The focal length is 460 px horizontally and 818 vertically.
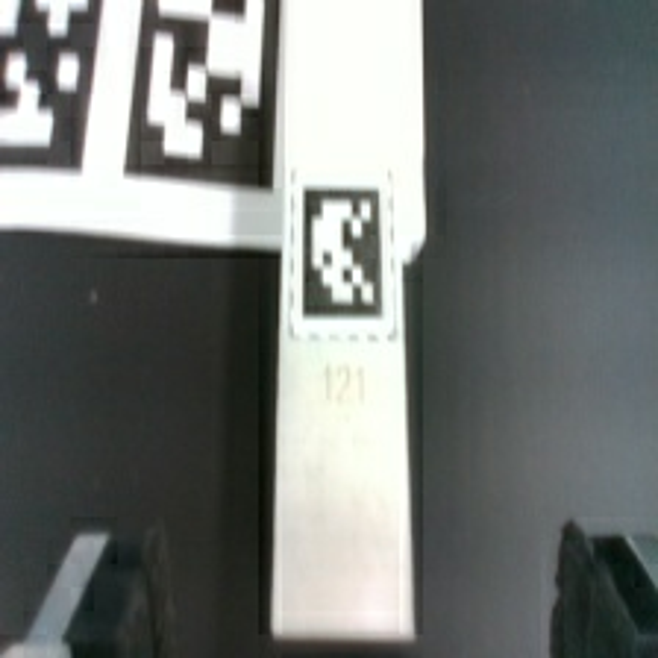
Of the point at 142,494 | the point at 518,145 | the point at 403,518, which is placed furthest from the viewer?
the point at 518,145

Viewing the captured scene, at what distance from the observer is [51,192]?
0.492 ft

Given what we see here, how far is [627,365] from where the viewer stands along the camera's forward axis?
14.5cm

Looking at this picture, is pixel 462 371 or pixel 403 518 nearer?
pixel 403 518

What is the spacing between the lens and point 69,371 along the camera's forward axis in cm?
14.0

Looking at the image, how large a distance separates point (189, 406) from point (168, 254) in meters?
0.029

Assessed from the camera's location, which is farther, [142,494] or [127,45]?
[127,45]

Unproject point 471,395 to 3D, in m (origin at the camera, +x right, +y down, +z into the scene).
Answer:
(0.042, 0.012, 0.142)

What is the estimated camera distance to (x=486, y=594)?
131mm

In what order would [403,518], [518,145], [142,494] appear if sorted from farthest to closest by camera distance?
[518,145] → [142,494] → [403,518]

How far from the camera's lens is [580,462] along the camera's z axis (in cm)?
13.9

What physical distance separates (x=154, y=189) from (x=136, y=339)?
29 millimetres

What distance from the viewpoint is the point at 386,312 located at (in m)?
0.114

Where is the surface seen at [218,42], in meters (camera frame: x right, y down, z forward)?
(-0.040, -0.055, 0.162)

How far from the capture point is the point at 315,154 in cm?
12.1

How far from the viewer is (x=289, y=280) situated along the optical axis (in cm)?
11.4

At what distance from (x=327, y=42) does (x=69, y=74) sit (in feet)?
0.305

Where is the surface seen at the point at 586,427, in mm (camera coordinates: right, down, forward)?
(76, 18, 141)

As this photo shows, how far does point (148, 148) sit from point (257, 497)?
2.95 inches

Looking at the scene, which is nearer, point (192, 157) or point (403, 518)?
point (403, 518)

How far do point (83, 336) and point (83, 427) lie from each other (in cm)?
1.6

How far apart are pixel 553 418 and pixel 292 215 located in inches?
3.42

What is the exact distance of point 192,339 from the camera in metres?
0.143
